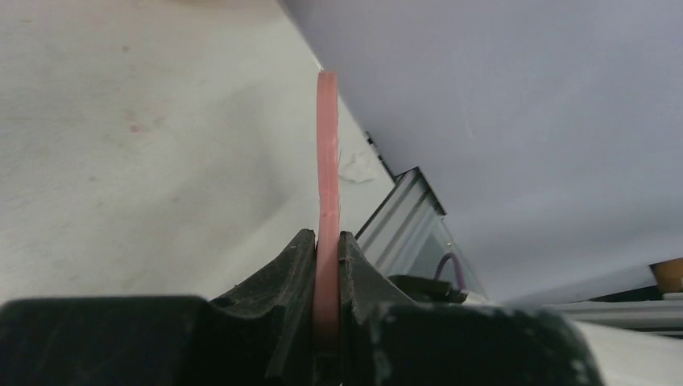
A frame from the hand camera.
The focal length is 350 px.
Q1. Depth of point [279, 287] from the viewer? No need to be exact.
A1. Around 8 centimetres.

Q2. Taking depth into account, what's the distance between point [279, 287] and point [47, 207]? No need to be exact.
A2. It comes to 24 centimetres.

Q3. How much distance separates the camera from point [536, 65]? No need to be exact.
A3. Its depth is about 39 centimetres.

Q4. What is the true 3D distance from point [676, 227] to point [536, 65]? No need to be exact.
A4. Roughly 26 centimetres in a straight line.

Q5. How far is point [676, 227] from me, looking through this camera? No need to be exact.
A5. Maybe 41 centimetres.

